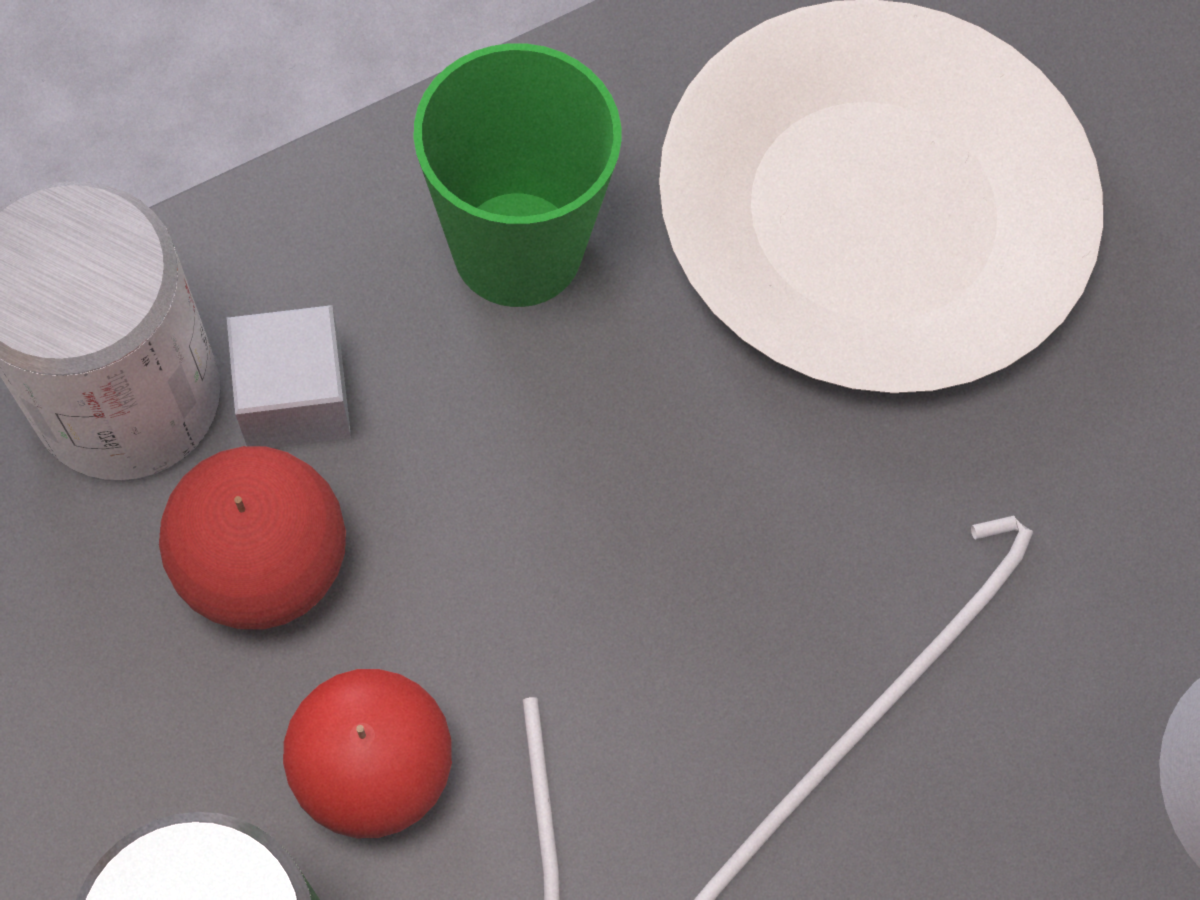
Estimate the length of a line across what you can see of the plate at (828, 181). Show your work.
Physical size ≈ 18.1 cm
Opposite edges: (665, 138), (1097, 253)
Apparent size = √((1097 − 665)² + (253 − 138)²) = 447 px
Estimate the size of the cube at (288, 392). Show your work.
Physical size ≈ 5.3 cm
Opposite edges: (279, 311), (295, 444)
Apparent size = √((295 − 279)² + (444 − 311)²) = 134 px
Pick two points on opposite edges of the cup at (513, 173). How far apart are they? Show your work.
Physical size ≈ 7.3 cm
Opposite edges: (433, 202), (620, 137)
Apparent size = √((620 − 433)² + (202 − 137)²) = 198 px
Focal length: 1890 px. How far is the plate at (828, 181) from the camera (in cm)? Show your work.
Distance = focal length × physical size ÷ apparent size = 1890 × 18.1 ÷ 447 = 76.5 cm
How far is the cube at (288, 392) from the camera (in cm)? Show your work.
Distance = focal length × physical size ÷ apparent size = 1890 × 5.3 ÷ 134 = 74.8 cm
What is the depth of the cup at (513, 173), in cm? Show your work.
Distance = focal length × physical size ÷ apparent size = 1890 × 7.3 ÷ 198 = 69.7 cm
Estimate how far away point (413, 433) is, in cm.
74.5
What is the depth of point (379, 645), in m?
0.713
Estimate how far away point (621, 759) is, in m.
0.701
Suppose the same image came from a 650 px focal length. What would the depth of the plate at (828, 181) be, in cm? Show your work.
Distance = focal length × physical size ÷ apparent size = 650 × 18.1 ÷ 447 = 26.3 cm
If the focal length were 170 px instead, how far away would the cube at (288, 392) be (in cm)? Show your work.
Distance = focal length × physical size ÷ apparent size = 170 × 5.3 ÷ 134 = 6.7 cm
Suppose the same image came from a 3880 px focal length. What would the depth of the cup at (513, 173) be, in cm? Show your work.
Distance = focal length × physical size ÷ apparent size = 3880 × 7.3 ÷ 198 = 143.1 cm
